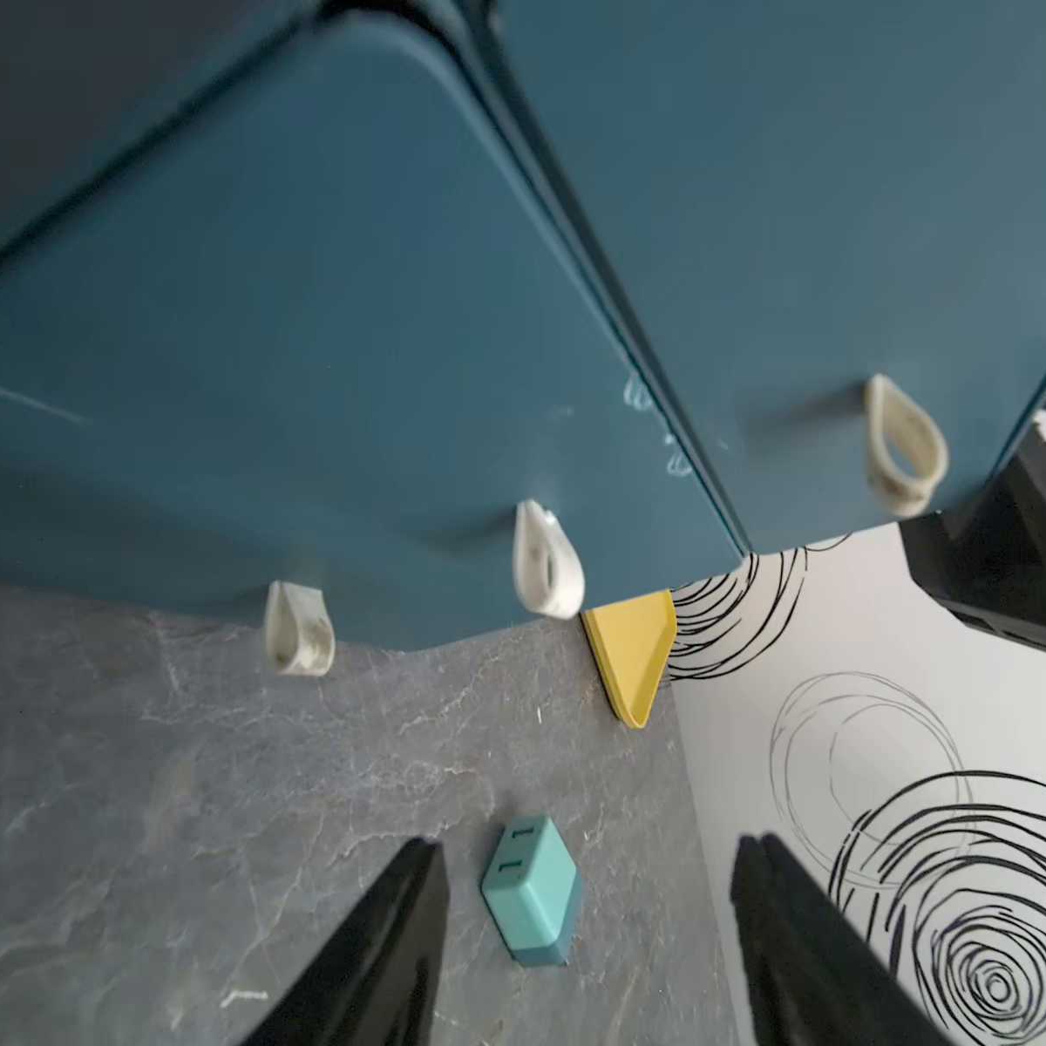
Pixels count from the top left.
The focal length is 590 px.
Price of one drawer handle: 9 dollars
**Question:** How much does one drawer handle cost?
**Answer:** One drawer handle costs 9 dollars.

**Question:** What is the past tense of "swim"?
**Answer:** Swam

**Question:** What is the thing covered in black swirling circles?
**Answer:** A white patterned surface

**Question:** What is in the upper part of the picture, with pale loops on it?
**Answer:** It is a set of dark blue-teal panels that look like cabinet doors or drawers.

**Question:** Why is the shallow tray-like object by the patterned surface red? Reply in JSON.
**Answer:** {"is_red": false, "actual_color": "yellow"}

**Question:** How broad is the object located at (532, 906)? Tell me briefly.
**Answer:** Somewhere near 46 millimeters.

